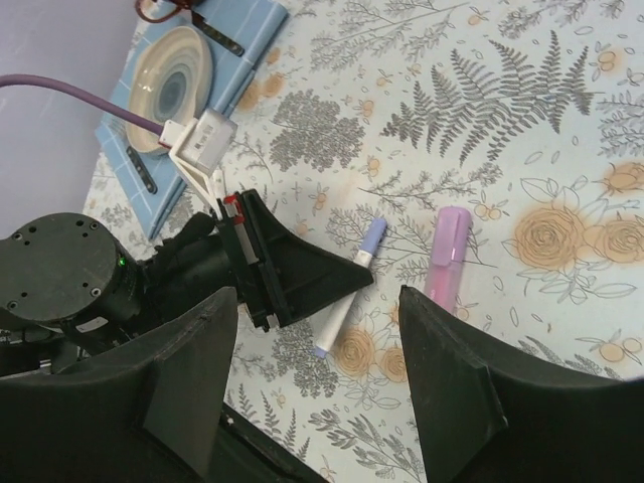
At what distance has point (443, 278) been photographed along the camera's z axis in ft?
0.92

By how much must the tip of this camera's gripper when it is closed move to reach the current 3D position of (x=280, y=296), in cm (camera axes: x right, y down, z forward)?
(-2.8, 1.6, 12.4)

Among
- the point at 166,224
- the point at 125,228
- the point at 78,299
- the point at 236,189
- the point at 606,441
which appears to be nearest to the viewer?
the point at 606,441

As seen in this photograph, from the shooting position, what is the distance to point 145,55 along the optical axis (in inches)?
23.58

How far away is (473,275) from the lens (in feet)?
0.93

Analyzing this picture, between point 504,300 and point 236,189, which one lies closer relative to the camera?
point 504,300

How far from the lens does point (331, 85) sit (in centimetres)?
39.8

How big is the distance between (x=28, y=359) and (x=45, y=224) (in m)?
0.10

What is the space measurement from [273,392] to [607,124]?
0.34 m

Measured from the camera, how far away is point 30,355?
24.0 cm

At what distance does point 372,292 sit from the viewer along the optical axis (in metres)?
0.33

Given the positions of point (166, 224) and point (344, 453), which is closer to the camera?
point (344, 453)

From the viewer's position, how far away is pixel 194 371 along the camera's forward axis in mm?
99

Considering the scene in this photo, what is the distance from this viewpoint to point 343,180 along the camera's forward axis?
36.8 cm

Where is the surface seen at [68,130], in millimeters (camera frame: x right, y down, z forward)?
(-449, -205, 693)

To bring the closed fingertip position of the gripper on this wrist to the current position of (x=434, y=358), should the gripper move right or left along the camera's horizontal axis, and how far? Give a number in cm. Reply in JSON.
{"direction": "right", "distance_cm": 3.0}

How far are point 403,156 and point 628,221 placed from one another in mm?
165

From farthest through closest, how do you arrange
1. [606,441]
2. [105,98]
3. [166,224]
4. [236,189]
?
[105,98]
[166,224]
[236,189]
[606,441]

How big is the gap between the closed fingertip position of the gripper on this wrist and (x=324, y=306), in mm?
153

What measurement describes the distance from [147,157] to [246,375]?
37.3cm

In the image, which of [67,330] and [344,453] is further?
[344,453]

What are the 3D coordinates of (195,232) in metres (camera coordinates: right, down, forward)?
(-0.089, -0.009, 0.279)

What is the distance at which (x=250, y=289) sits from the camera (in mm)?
264

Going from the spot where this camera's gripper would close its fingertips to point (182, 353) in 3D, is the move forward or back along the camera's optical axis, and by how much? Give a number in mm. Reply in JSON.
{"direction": "back", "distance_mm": 58}

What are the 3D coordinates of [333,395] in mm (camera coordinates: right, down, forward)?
(10, 128, 336)

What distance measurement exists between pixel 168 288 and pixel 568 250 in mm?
261

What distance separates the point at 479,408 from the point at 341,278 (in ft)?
0.76
